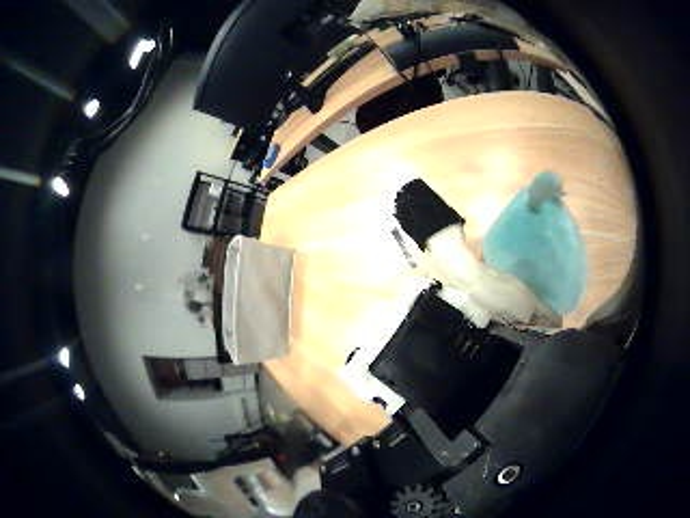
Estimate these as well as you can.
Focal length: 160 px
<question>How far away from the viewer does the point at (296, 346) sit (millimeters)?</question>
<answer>Somewhere near 400 mm.</answer>
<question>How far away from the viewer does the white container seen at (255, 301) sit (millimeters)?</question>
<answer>Somewhere near 370 mm.</answer>
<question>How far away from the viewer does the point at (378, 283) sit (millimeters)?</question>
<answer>Somewhere near 263 mm.</answer>
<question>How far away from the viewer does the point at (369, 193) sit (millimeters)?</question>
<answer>Somewhere near 304 mm.</answer>
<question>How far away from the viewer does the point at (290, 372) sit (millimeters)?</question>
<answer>Somewhere near 411 mm.</answer>
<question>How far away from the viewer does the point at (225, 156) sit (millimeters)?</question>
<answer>Somewhere near 2145 mm.</answer>
